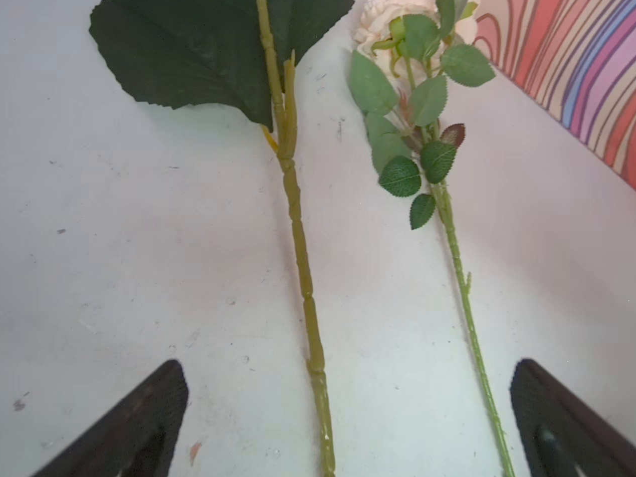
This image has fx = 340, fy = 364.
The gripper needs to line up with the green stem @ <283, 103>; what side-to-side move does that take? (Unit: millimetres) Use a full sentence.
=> Laterally, the green stem @ <283, 103> lies away from the gripper tips by 40 mm left.
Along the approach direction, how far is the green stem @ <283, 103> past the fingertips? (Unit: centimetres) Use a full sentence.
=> The fingertips would draw level with the green stem @ <283, 103> after a forward move of 16.2 cm.
